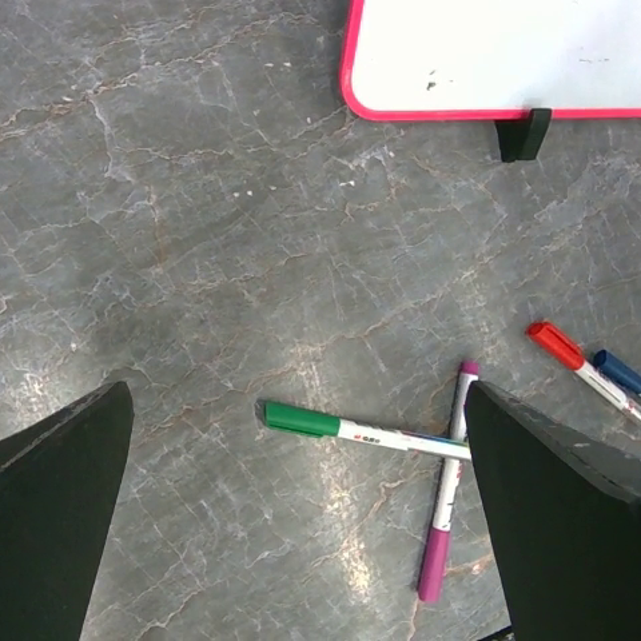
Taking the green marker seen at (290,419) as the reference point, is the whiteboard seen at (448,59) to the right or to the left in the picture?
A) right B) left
A
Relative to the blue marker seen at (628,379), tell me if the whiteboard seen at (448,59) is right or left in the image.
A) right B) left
B
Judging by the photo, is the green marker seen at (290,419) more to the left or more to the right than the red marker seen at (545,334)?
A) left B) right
A
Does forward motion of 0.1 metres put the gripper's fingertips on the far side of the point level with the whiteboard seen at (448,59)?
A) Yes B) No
B
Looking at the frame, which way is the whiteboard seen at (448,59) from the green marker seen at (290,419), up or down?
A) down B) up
B
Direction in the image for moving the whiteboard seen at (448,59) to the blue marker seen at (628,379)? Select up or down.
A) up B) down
B
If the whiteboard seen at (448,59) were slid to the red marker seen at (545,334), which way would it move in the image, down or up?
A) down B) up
A
